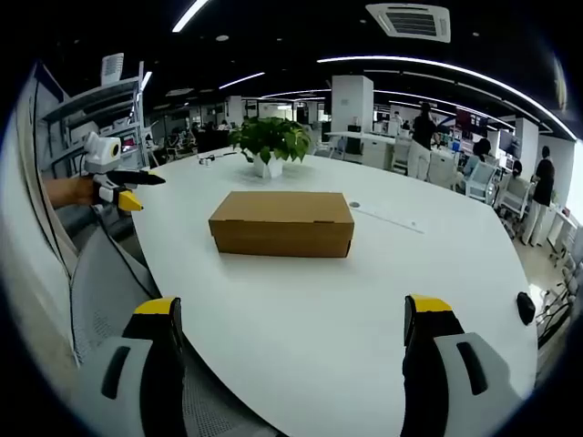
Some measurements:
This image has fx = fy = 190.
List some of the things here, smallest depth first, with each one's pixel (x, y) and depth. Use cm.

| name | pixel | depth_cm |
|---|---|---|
| white desk | [315, 348] | 22.7 |
| brown cardboard box | [271, 223] | 36.5 |
| green potted plant | [265, 143] | 77.0 |
| white office chair | [442, 168] | 209.9 |
| white office chair | [402, 146] | 258.5 |
| white desk | [376, 152] | 287.6 |

